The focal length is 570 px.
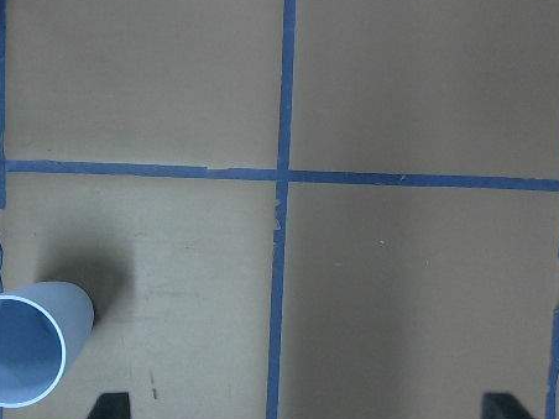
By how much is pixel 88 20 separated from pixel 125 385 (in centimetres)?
31.4

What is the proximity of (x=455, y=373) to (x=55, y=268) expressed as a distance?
35.7 centimetres

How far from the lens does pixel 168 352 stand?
0.498 metres

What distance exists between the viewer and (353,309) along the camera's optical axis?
1.627 feet

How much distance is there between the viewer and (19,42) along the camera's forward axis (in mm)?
471

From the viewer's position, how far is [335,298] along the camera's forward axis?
49.5 cm

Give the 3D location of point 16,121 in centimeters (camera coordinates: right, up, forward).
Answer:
(-22.3, 7.4, 47.7)

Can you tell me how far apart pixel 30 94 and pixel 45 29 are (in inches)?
2.21

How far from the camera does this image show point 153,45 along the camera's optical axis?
0.474 meters

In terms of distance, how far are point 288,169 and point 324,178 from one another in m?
0.031

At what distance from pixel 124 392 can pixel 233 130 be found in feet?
0.814

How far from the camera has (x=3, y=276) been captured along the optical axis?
0.491 meters

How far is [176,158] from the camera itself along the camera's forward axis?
482mm

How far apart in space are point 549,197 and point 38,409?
478 millimetres

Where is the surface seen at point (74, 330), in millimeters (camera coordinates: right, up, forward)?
(-153, -90, 423)

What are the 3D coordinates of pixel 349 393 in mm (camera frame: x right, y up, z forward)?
(60, -160, 502)

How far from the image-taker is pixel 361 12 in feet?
1.556

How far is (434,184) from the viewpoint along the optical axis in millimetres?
488
